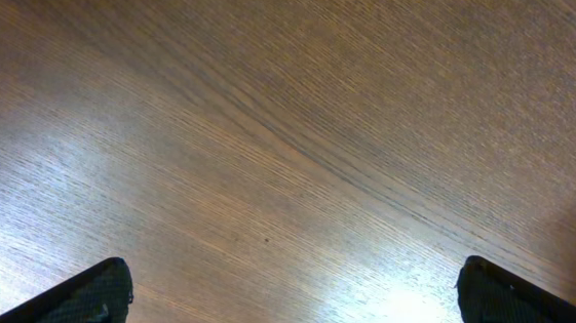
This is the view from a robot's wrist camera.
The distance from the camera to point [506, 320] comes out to 0.074 metres.
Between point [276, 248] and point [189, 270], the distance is 0.078 metres.
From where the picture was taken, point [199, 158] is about 0.249 metres away.
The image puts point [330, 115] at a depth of 0.232 metres.
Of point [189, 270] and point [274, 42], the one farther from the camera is point [189, 270].
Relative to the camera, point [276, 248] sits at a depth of 0.274 metres.
